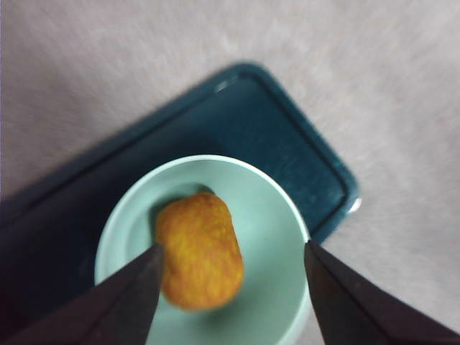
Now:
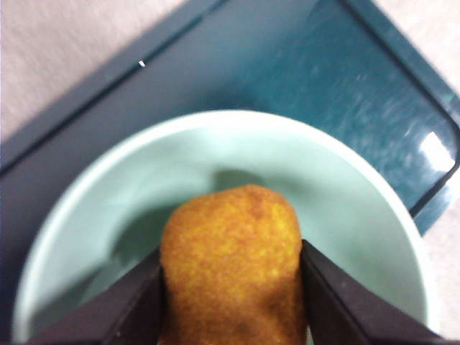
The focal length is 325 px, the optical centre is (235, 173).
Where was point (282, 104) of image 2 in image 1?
[240, 159]
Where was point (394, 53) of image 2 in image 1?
[307, 135]
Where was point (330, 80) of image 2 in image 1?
[269, 147]
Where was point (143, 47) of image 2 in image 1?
[157, 117]
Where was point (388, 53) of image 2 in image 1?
[303, 135]
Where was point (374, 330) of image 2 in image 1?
on the gripper
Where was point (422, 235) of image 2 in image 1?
[320, 245]
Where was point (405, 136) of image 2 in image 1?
[312, 184]
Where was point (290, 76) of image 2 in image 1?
[246, 143]
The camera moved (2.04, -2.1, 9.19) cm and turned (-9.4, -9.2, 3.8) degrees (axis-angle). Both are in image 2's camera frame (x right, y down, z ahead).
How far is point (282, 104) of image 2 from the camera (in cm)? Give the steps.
In image 1: (240, 159)
Lens distortion: small
Corrected for the turn = (240, 159) rotated by (9.4, 9.2, -3.8) degrees = (291, 102)
Shift in x = 291 - 282 = 9 px, too small to triangulate
Estimated depth ≈ 16.4 cm
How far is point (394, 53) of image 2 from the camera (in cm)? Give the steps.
In image 1: (307, 135)
Lens distortion: small
Corrected for the turn = (307, 135) rotated by (9.4, 9.2, -3.8) degrees = (363, 69)
Shift in x = 363 - 394 = -31 px
Pixels from centre = 363 - 235 = 128 px
Depth = (focal length × move right - pixels from centre × move ahead) / shift = (325 × 2.04 - 128 × 9.19) / (-31) = (663 - 1176.32) / (-31) = -513.32 / (-31) = 16.6 cm
